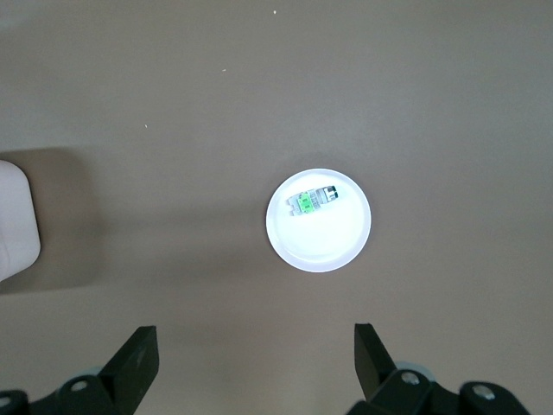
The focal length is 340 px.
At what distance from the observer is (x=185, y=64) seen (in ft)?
1.874

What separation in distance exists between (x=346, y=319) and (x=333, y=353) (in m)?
0.072

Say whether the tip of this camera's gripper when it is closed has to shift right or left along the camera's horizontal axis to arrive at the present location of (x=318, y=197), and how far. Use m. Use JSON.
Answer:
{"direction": "right", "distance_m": 0.079}

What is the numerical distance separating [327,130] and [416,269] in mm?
303

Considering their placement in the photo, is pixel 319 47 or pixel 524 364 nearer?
pixel 319 47

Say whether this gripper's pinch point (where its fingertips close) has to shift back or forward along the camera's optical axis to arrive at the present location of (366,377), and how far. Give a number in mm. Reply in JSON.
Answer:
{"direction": "back", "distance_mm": 33}

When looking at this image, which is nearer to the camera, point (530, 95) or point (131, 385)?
point (131, 385)

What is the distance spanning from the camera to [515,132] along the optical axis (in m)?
0.587

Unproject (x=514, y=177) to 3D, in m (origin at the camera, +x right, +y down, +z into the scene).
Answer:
(0.426, -0.056, 0.597)

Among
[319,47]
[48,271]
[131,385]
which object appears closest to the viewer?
[131,385]

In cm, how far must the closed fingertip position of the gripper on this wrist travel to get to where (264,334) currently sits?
50.1

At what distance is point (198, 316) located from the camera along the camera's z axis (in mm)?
627

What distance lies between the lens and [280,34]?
0.565 metres

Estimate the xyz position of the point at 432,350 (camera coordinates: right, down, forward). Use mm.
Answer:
(296, 272, 637)

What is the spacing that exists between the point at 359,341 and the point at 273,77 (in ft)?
1.706

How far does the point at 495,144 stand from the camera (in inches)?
23.22

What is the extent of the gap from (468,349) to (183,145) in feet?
2.160

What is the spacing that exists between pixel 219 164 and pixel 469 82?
46.0cm

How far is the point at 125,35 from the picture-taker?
565 millimetres

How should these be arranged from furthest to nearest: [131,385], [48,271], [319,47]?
[48,271] > [319,47] > [131,385]

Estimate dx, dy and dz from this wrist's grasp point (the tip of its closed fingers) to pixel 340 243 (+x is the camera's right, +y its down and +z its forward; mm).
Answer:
(125, 3, 446)

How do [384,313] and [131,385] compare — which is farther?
[384,313]

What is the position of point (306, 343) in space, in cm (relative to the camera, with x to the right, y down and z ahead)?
(5.3, 25.7, 63.5)

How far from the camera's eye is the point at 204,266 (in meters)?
0.616

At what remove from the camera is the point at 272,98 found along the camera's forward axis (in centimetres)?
57.9

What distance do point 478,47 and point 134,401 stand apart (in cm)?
69.2

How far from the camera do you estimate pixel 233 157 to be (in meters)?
0.592
